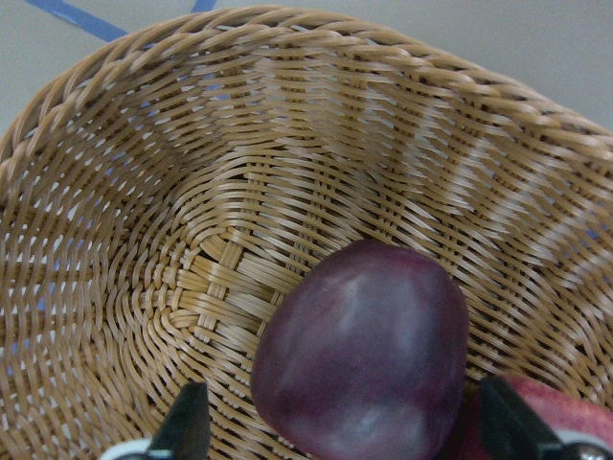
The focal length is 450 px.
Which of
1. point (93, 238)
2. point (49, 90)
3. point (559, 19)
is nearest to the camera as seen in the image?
point (49, 90)

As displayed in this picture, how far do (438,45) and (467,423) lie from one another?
18.2cm

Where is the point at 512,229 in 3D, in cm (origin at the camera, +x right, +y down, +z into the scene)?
(9.6, 0.0, 20.9)

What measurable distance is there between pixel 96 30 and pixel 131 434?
0.21 m

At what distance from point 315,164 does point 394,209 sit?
45mm

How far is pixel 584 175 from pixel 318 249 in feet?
0.38

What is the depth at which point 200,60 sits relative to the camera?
0.18 metres

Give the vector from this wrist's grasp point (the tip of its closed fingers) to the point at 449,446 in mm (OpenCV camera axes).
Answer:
(41, 24, 8)

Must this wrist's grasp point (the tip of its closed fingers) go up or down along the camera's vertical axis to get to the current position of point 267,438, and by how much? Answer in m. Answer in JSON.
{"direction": "down", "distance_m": 0.041}

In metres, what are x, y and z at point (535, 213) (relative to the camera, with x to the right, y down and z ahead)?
(0.100, -0.007, 0.196)

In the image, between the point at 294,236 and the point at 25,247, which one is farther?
the point at 294,236

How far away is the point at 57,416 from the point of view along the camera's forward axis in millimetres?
188

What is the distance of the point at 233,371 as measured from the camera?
0.21 meters

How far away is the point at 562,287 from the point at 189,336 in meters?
0.18

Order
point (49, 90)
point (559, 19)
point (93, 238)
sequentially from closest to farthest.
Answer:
point (49, 90), point (93, 238), point (559, 19)

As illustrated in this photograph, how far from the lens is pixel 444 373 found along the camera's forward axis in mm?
155

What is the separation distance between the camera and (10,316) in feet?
0.58

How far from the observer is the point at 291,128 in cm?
21.1

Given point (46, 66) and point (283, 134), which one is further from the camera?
point (46, 66)

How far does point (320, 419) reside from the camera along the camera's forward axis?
148mm

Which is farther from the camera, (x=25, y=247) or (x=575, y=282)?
(x=575, y=282)

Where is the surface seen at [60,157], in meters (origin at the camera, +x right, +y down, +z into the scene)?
(-0.098, -0.029, 0.176)

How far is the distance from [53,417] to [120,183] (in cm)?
10.3

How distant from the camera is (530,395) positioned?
0.17 metres

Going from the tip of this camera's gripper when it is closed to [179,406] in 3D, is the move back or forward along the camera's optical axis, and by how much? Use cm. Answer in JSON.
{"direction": "back", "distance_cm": 3.2}

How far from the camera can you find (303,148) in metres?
0.22

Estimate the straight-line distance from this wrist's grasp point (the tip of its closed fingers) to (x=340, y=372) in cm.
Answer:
1.5
